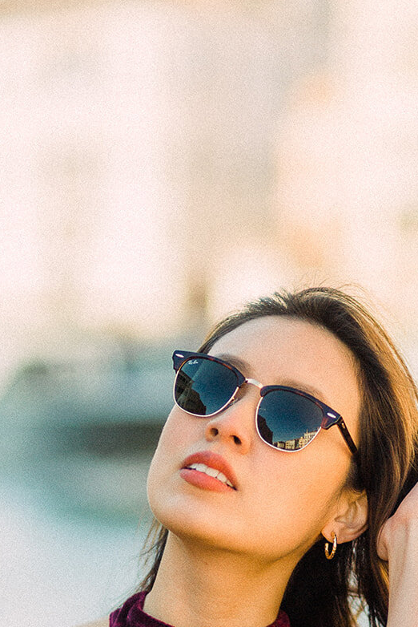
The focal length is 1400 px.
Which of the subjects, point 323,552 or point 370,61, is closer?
point 323,552

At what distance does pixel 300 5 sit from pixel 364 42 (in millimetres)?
10829

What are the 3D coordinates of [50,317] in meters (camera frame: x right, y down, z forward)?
(-4.86, 0.12, 42.94)

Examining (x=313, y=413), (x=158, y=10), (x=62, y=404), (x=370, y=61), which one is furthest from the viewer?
(x=158, y=10)

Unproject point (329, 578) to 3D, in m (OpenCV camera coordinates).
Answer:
(0.14, 0.30, 1.59)

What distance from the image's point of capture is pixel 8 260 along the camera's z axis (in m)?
45.9

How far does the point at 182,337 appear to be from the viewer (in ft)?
127

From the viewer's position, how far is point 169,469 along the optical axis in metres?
1.36

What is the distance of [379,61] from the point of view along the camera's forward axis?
37.4 meters

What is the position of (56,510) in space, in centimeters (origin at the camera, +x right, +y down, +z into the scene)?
(-296, 381, 2692)

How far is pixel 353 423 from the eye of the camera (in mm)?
1491

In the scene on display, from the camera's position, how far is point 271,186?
1793 inches

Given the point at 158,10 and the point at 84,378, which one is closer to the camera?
the point at 84,378

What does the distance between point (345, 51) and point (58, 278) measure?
11.3m

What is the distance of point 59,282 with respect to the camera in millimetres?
43030

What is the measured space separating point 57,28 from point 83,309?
934 cm

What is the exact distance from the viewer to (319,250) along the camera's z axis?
141 feet

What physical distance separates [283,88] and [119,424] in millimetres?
19462

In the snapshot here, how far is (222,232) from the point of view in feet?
144

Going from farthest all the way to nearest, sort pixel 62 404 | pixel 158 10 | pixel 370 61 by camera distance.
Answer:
1. pixel 158 10
2. pixel 370 61
3. pixel 62 404

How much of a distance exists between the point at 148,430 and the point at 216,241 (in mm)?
16040

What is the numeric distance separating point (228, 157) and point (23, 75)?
8.02 meters
